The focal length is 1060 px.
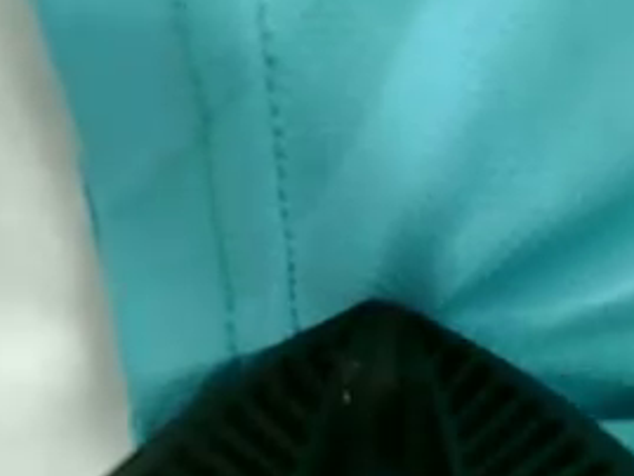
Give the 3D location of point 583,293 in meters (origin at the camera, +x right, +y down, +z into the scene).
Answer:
(0.031, 0.007, 0.124)

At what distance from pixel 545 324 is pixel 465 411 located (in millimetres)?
24

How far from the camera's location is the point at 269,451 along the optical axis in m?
0.105

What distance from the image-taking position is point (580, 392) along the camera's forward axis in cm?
13.1

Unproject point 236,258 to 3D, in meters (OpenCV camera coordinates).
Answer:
(-0.009, 0.002, 0.119)

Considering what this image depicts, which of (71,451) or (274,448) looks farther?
(71,451)

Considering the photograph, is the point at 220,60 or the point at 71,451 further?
the point at 71,451

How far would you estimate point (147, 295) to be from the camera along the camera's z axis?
12.0 centimetres

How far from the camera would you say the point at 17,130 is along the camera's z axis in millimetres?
113

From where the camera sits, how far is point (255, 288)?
0.394 feet

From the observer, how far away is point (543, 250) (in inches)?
4.76

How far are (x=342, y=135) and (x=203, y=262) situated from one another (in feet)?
0.069

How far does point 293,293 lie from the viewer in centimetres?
12.2

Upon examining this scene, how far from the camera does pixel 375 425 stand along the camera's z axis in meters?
0.120

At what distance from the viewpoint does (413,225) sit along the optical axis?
118 millimetres

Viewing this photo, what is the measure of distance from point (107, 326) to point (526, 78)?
5.4 centimetres

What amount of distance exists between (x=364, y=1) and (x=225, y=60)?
0.015 metres

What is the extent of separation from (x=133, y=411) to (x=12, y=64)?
41 mm

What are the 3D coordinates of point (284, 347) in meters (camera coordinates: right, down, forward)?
(-0.004, 0.012, 0.120)
